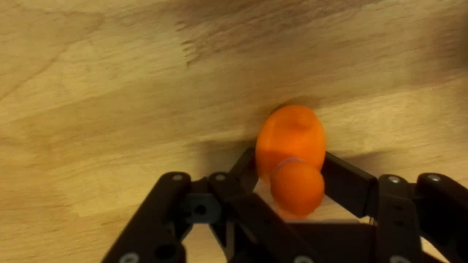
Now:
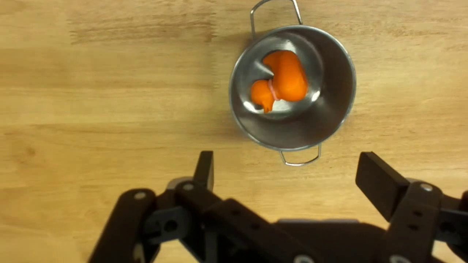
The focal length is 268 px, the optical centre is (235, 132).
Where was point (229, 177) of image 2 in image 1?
hidden
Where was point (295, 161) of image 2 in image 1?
out of view
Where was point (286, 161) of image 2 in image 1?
out of view
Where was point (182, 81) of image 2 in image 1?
[382, 84]
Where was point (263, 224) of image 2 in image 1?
on the gripper
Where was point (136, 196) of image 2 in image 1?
on the gripper
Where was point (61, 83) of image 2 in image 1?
[174, 135]
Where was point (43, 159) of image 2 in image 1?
hidden
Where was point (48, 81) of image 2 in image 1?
[153, 136]
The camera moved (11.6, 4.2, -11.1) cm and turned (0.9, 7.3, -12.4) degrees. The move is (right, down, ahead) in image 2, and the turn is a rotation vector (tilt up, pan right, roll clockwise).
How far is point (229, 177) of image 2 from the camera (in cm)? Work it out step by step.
Same point in image 1: hidden, so can't triangulate
Estimated depth ≈ 30.8 cm
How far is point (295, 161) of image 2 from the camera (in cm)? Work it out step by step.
Same point in image 1: out of view, so can't triangulate
Estimated depth ≈ 29.9 cm
